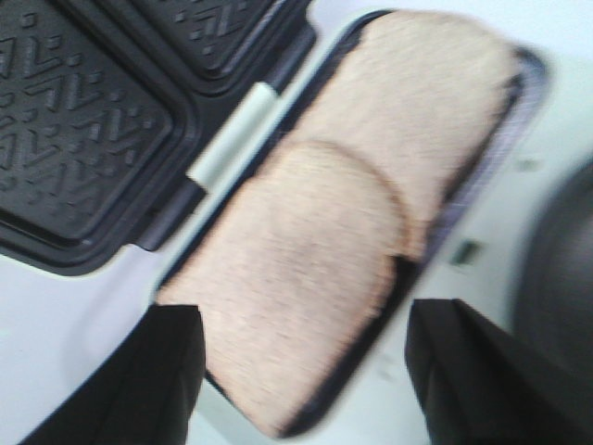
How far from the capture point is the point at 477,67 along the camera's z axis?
24.2cm

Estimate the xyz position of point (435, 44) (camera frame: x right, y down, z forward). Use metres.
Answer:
(0.079, -0.093, 0.256)

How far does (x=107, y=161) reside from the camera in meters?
0.25

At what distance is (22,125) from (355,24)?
0.21 metres

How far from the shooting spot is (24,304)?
393mm

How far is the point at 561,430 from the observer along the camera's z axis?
66mm

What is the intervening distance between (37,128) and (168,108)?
69 millimetres

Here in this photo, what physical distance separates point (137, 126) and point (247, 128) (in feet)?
0.24

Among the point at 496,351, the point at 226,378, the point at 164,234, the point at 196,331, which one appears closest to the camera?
the point at 496,351

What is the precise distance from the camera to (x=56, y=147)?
0.760ft

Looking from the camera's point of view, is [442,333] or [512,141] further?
[512,141]

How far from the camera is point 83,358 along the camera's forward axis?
0.35 metres

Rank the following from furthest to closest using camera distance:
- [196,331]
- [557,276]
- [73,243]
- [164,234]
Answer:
1. [164,234]
2. [73,243]
3. [557,276]
4. [196,331]

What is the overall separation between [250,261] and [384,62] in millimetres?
138

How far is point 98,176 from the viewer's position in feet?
0.83

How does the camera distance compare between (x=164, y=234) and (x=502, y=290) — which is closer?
(x=502, y=290)

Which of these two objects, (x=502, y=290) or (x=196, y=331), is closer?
(x=196, y=331)

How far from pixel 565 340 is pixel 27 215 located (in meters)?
0.26

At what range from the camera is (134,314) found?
1.154 ft

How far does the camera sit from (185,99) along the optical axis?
268mm

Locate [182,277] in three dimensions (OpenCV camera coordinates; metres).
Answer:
(-0.064, 0.037, 0.260)

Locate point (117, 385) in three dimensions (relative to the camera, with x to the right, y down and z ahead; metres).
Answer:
(-0.032, 0.032, 0.084)

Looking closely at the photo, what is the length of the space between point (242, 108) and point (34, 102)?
0.12m
